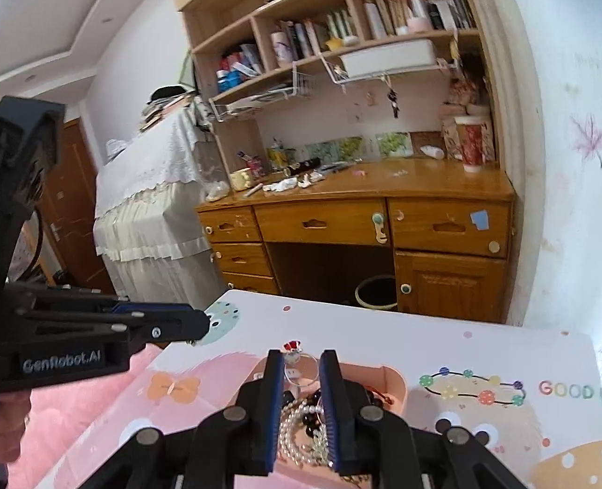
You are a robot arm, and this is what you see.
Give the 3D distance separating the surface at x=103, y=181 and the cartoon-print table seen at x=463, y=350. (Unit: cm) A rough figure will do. 256 cm.
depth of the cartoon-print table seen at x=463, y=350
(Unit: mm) 297 mm.
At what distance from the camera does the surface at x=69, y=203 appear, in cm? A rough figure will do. 249 cm.
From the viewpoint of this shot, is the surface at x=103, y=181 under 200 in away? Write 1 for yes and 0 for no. 1
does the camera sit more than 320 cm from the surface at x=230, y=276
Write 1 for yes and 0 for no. 0
